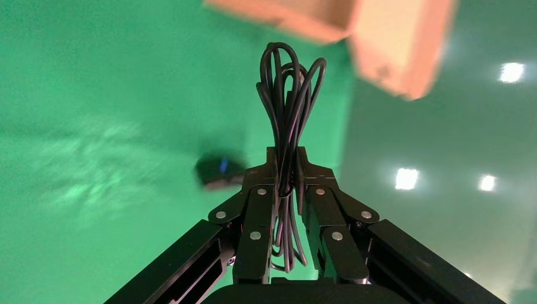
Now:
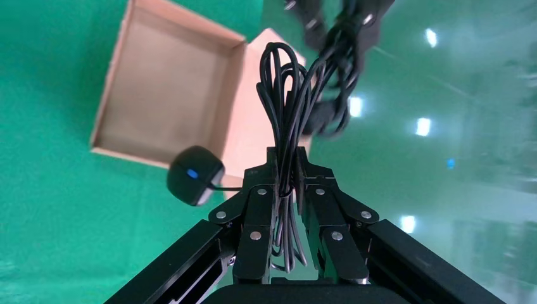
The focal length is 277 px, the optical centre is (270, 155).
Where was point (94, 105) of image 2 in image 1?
out of view
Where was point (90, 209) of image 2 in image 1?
[200, 78]
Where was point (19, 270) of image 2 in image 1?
[137, 137]
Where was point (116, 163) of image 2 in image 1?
[225, 26]
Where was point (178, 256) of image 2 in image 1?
on the gripper
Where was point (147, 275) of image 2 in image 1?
on the gripper
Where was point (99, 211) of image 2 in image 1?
[209, 81]
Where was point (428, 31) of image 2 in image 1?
out of view
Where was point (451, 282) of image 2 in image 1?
on the gripper
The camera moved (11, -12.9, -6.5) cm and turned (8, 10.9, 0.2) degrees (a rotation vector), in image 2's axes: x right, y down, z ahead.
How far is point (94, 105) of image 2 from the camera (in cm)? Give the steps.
Same point in image 1: out of view, so can't triangulate
Depth ≈ 40.5 cm
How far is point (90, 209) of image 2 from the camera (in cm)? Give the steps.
Same point in image 1: (200, 78)
Lens distortion: small
Without the rotation = (200, 78) rotated by (-8, -10.9, -0.2) degrees = (143, 115)
Shift in y = 115 - 209 = -94 px
Pixels from centre = 115 - 155 = -40 px
Depth = (focal length * move down - pixels from centre * move ahead) / shift = (277 * (-12.9) - (-40) * (-6.5)) / (-94) = (-3573.3 - 260) / (-94) = -3833.3 / (-94) = 40.8 cm
